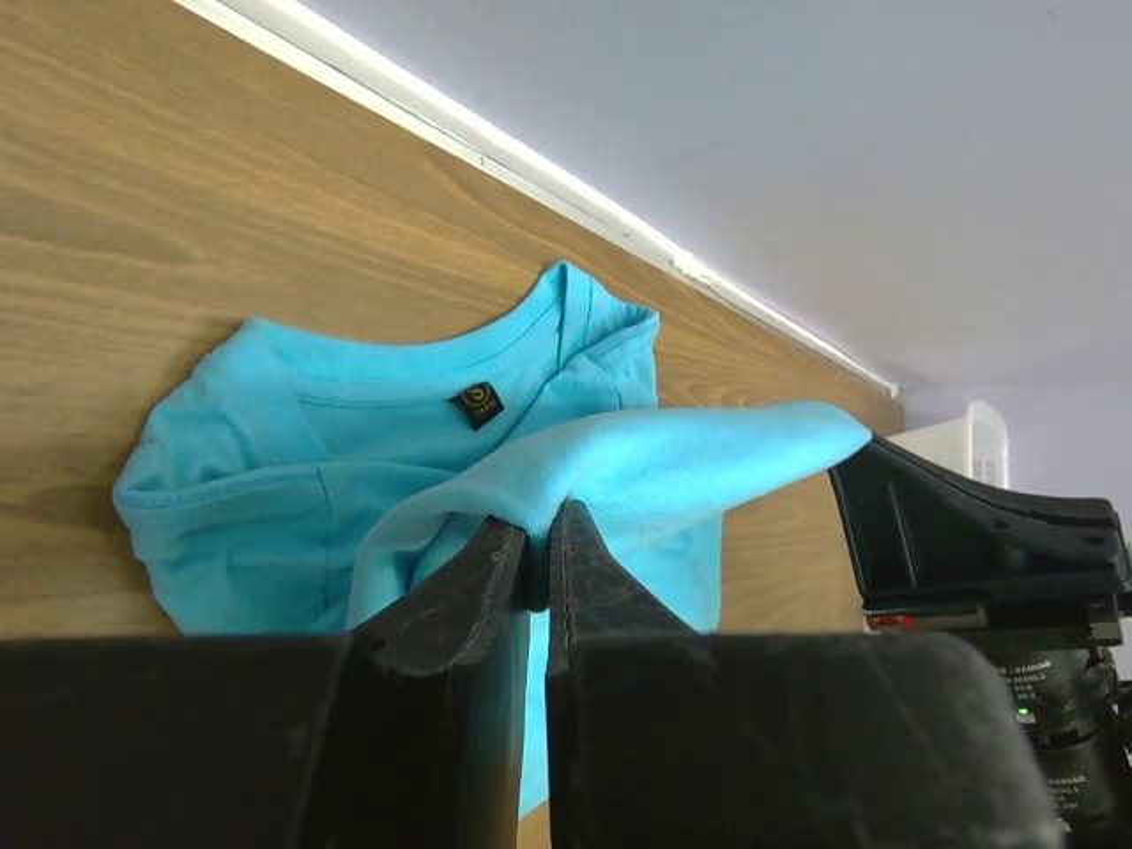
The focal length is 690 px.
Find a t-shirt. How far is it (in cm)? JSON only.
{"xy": [315, 469], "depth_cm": 21.3}
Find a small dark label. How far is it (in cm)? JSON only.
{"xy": [481, 405], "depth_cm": 27.7}
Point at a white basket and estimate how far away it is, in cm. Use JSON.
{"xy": [968, 446], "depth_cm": 60.7}
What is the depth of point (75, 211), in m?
0.177
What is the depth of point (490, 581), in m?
0.096
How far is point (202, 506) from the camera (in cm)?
18.7
